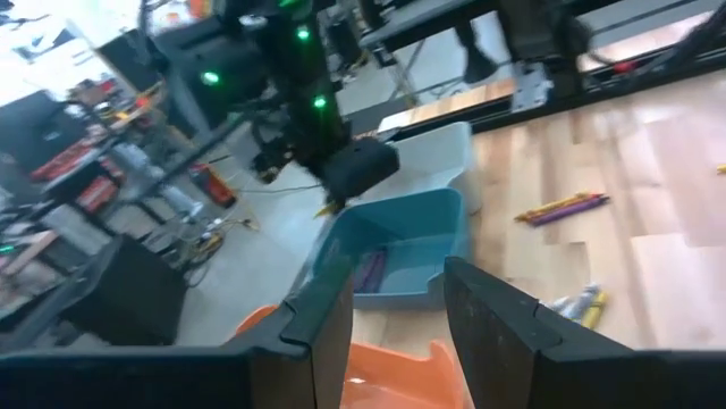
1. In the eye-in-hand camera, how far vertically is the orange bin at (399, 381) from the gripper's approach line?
238 mm down
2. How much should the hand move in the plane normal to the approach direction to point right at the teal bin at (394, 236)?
30 mm to the right, 174 mm down
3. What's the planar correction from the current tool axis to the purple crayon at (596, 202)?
263 mm to the right, 87 mm down
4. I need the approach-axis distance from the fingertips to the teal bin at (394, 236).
408 mm
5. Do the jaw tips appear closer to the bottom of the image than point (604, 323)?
no
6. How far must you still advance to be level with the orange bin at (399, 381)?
195 mm
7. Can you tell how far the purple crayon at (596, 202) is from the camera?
434 mm
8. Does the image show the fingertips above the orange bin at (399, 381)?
yes
